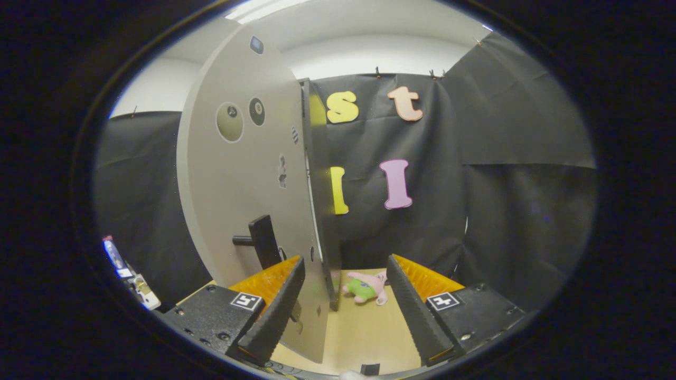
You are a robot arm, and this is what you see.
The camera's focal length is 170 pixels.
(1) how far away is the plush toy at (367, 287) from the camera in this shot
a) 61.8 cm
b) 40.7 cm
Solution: a) 61.8 cm
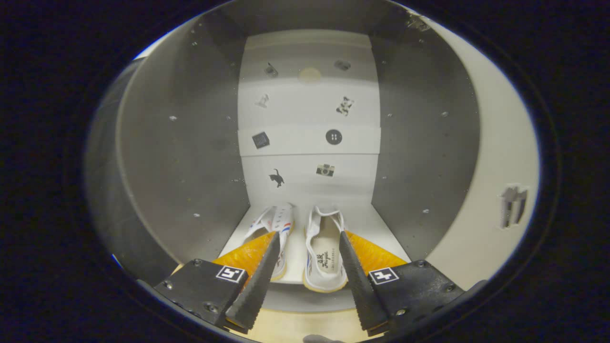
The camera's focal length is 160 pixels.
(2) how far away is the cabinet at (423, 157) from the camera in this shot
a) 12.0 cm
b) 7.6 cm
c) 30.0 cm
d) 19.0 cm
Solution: d) 19.0 cm
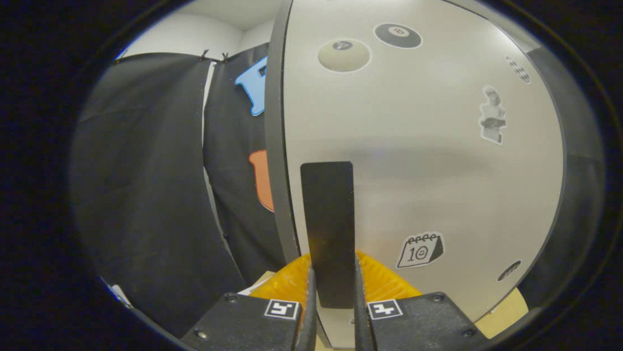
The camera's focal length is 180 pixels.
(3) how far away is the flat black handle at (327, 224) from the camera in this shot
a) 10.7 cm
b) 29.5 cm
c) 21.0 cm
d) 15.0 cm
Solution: a) 10.7 cm
